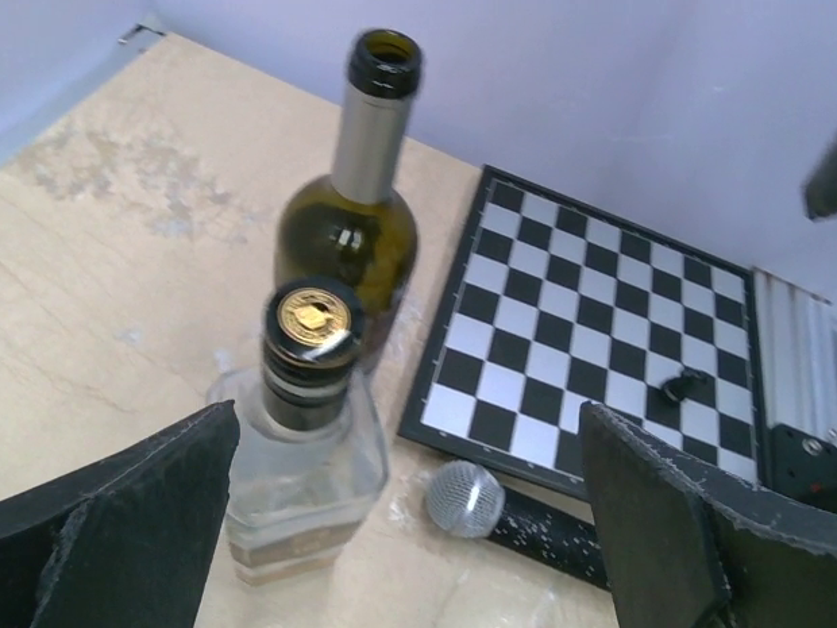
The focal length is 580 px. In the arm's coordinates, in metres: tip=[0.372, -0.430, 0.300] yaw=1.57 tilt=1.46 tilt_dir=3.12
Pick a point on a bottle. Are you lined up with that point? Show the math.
Bottle: at (347, 228)
Spot straight below the gripper: (325, 606)
Offset right in the image ≈ -0.020 m (measured in the arm's xy plane; from this camera angle, the point appears right of the landing spot)
Offset up in the image ≈ 0.125 m
Image right, in the arm's axes = (cos(yaw), sin(yaw)) = (cos(1.57), sin(1.57)) = (0.001, 1.000)
Image up, in the arm's axes = (-sin(yaw), cos(yaw)) = (-1.000, 0.001)
Move = offset right × image right + offset up × image up = -0.020 × (0.001, 1.000) + 0.125 × (-1.000, 0.001) = (-0.125, -0.020) m
Goal = tip + move = (0.372, -0.430) + (-0.125, -0.020) = (0.247, -0.450) m
Distance to move = √((-0.125)² + (-0.020)²) = 0.127 m
Lined up (within 0.02 m)? 0.127 ≥ 0.02, so no
